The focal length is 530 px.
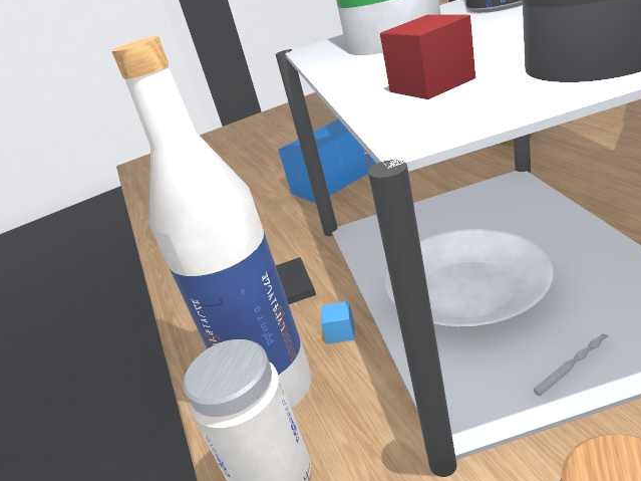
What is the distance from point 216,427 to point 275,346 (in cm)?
10.3

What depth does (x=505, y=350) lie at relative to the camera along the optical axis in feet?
1.437

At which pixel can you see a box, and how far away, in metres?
[334, 157], 0.755 metres

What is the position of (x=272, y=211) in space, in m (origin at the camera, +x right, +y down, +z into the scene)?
(-0.071, -0.043, 0.772)

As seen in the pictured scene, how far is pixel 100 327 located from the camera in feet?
6.556

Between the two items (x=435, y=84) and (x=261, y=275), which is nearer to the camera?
(x=435, y=84)

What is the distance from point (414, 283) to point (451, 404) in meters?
0.170

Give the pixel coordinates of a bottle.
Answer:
(210, 225)

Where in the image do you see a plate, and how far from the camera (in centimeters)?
(482, 276), 51.9 centimeters

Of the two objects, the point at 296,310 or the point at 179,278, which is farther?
the point at 296,310

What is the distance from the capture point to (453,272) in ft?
1.756

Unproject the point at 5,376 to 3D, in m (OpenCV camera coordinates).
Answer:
(-1.135, 0.488, 1.878)

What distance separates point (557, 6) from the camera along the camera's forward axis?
10.93 inches

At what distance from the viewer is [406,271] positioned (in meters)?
0.275

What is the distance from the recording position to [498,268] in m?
0.524

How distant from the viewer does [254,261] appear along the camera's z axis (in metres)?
0.381

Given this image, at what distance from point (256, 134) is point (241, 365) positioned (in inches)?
32.54

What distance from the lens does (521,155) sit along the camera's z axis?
67.4 centimetres

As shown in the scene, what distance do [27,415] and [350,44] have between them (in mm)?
1704

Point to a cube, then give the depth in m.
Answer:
(429, 54), 0.313 m

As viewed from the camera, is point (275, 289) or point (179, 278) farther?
point (275, 289)
